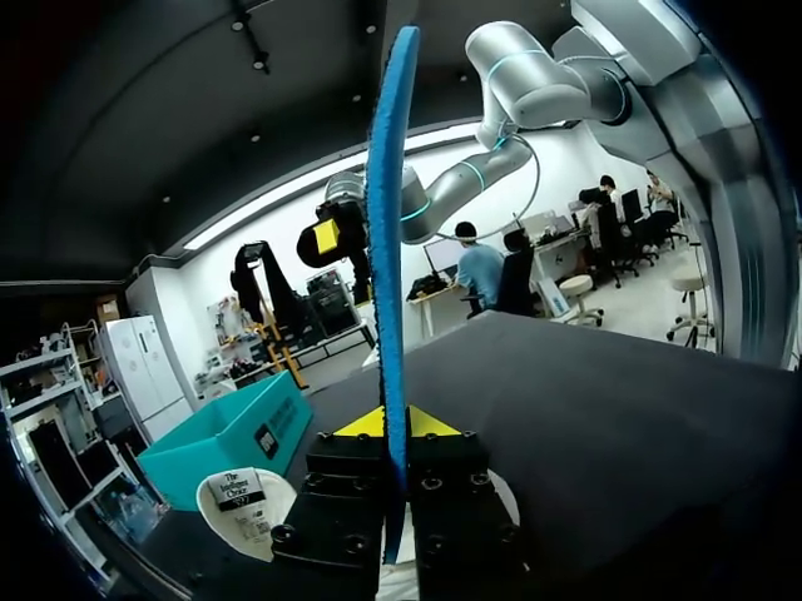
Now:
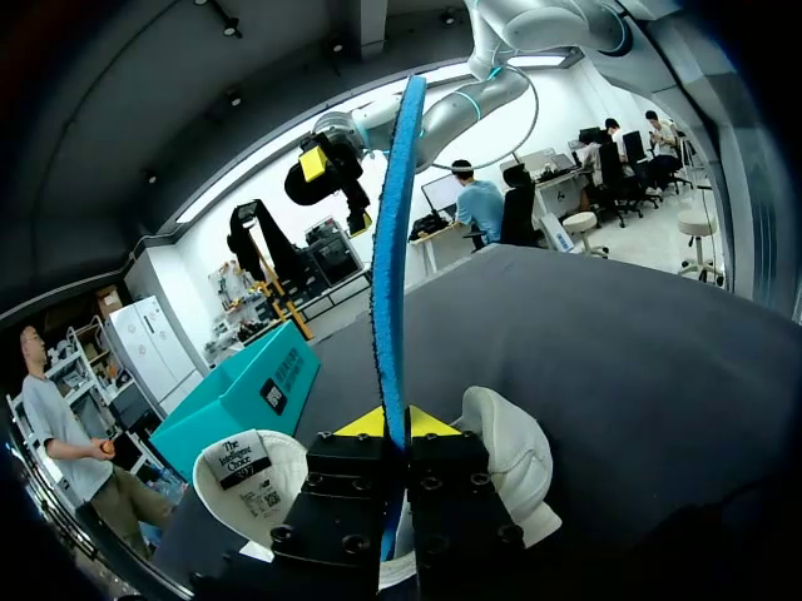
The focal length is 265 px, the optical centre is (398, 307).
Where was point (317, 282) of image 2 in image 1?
[314, 331]
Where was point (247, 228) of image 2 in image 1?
[251, 268]
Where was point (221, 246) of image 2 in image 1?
[223, 280]
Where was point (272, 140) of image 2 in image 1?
[286, 183]
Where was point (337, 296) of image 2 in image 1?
[333, 347]
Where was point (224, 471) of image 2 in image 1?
[224, 496]
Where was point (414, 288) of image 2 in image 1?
[410, 349]
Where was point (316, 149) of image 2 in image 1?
[330, 222]
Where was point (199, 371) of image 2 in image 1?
[187, 399]
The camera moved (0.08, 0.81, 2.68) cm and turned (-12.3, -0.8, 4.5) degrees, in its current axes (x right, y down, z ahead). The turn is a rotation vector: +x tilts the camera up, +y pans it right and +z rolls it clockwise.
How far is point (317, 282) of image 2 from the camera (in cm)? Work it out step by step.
Same point in image 1: (314, 331)
Lens distortion: small
With the camera's turn undone = (314, 331) rotated by (12.3, 0.8, -4.5) degrees = (318, 280)
Shift in y = 280 - 282 = -2 px, too small to triangulate
Depth by eye ≈ 262.7 cm
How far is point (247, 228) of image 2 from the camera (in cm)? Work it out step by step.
Same point in image 1: (251, 268)
Lens distortion: too large to triangulate
Depth by eye ≈ 206.0 cm
